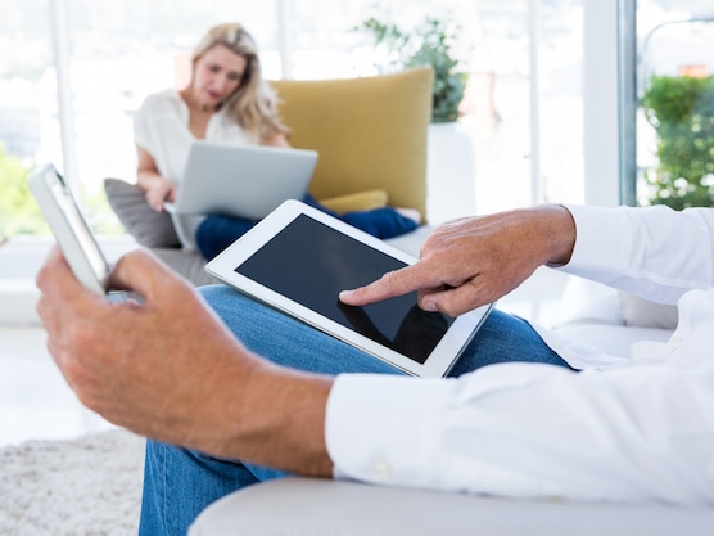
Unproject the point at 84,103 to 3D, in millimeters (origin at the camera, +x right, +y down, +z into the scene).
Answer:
(-1379, -830, 5146)

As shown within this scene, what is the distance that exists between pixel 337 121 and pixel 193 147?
3.07ft

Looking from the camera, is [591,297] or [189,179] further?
[189,179]

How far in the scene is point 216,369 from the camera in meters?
0.60

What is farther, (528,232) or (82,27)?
(82,27)

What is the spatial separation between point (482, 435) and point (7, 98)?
5051 mm

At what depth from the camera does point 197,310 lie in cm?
61

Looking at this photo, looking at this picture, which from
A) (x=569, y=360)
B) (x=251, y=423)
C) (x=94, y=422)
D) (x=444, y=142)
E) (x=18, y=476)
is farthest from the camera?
(x=444, y=142)

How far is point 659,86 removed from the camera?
12.1 ft

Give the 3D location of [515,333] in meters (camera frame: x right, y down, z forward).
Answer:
(0.17, 0.07, 1.06)

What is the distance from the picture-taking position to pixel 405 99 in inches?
130

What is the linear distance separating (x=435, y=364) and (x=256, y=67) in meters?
2.49

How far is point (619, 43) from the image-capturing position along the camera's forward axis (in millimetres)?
3783

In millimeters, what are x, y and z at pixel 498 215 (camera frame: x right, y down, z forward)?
(147, -55, 1052)

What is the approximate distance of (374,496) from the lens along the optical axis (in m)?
0.55

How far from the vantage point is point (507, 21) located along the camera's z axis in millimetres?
4859

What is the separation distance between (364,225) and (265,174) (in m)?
0.36

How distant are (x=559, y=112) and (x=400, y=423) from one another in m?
4.39

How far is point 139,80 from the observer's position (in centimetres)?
518

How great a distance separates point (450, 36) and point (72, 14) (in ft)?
6.32

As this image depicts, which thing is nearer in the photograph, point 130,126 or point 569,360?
point 569,360

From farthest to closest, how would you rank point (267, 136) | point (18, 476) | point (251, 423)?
point (267, 136)
point (18, 476)
point (251, 423)

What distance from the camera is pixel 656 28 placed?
367 centimetres
